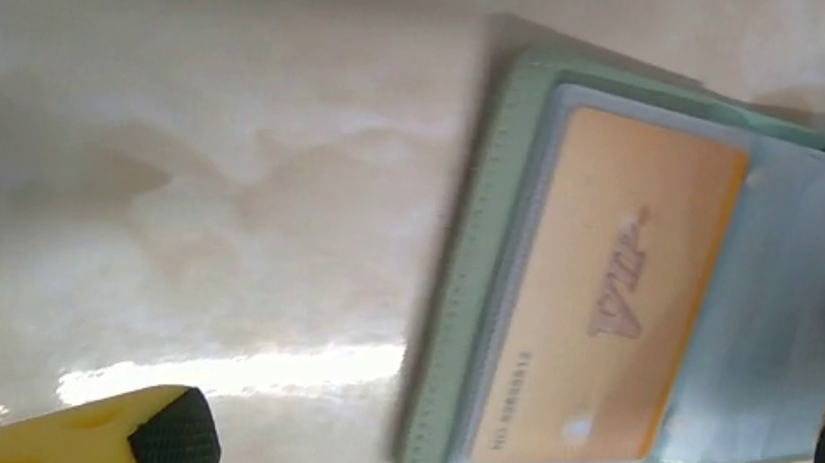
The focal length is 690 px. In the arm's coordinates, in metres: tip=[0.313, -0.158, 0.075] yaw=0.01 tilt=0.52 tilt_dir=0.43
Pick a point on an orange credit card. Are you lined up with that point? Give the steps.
Orange credit card: pixel (635, 283)
Where the gripper would land: (379, 272)
Error right in the picture: about 0.058 m
Error up in the picture: about -0.010 m
Picture right, in the arm's axes = (cos(yaw), sin(yaw)) = (cos(0.01), sin(0.01)) = (1.000, 0.010)
Picture up, in the arm's axes = (-sin(yaw), cos(yaw)) = (-0.010, 1.000)
Move = error right * picture right + error up * picture up = 0.058 * (1.000, 0.010) + (-0.010) * (-0.010, 1.000) = (0.058, -0.009) m
Target = tip + move = (0.313, -0.158) + (0.058, -0.009) = (0.371, -0.167) m
Length of the move = sqrt(0.058^2 + (-0.009)^2) = 0.059 m
Lined up (within 0.02 m)? 0.059 >= 0.02, so no
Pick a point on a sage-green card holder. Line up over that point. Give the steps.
Sage-green card holder: pixel (483, 273)
Where the gripper would land: (379, 272)
Error right in the picture: about 0.020 m
Error up in the picture: about -0.001 m
Picture right, in the arm's axes = (cos(yaw), sin(yaw)) = (cos(0.01), sin(0.01)) = (1.000, 0.010)
Picture up, in the arm's axes = (-sin(yaw), cos(yaw)) = (-0.010, 1.000)
Move = error right * picture right + error up * picture up = 0.020 * (1.000, 0.010) + (-0.001) * (-0.010, 1.000) = (0.020, -0.001) m
Target = tip + move = (0.313, -0.158) + (0.020, -0.001) = (0.333, -0.159) m
Length of the move = sqrt(0.020^2 + (-0.001)^2) = 0.02002 m
Lined up to begin with (within 0.02 m)? 0.02002 >= 0.02, so no
